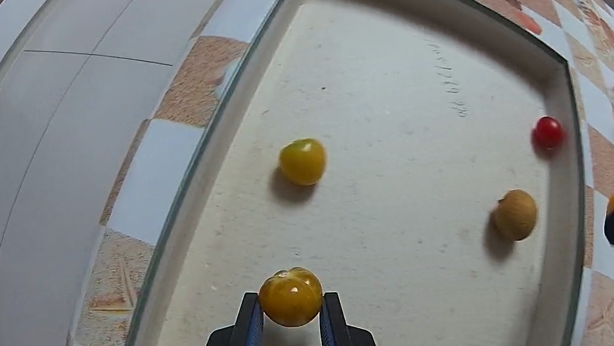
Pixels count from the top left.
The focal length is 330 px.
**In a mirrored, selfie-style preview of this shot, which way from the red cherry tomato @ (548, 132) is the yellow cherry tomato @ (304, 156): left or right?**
Right

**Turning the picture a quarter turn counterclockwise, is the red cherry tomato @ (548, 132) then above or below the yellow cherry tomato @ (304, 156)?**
Above

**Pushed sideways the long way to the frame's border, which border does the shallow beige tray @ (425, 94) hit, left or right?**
Left

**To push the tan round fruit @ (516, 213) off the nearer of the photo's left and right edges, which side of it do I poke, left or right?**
Left

